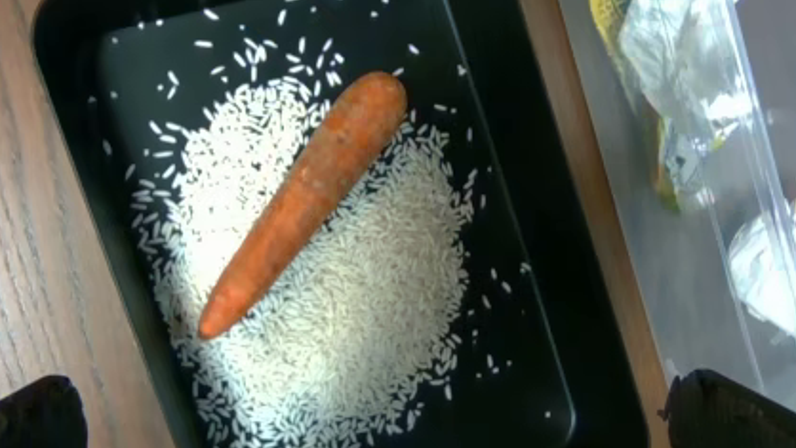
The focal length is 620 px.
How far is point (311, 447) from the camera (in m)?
0.265
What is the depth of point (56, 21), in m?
0.214
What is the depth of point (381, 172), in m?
0.279
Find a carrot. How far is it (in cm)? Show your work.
Position in the image: (353, 136)
Endpoints: (214, 336), (392, 77)
Apparent span = sqrt((392 - 214)^2 + (336 - 77)^2) = 314 px
Actual span ≈ 12.6 cm
Distance = focal length * actual span / apparent span = 620 * 12.6 / 314 = 24.9 cm
